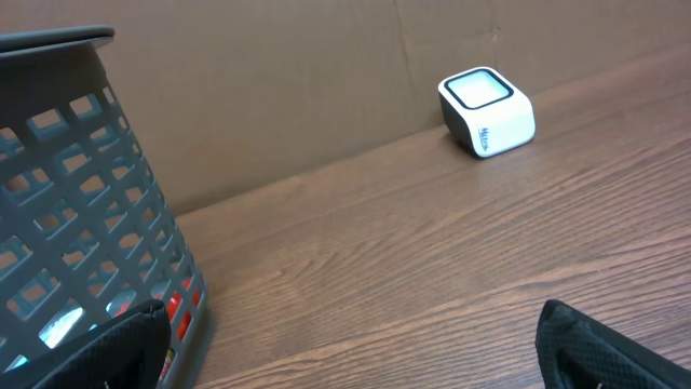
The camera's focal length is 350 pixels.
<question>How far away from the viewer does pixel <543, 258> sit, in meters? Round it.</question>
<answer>About 0.30m</answer>
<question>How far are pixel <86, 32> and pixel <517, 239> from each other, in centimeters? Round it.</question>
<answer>About 38cm</answer>
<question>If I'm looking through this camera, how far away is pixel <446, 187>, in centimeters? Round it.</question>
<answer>About 45cm</answer>
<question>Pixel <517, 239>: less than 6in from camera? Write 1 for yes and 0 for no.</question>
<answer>0</answer>
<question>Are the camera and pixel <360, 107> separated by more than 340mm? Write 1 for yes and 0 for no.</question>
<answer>1</answer>
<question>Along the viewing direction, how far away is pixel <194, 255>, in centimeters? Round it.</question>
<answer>About 50cm</answer>
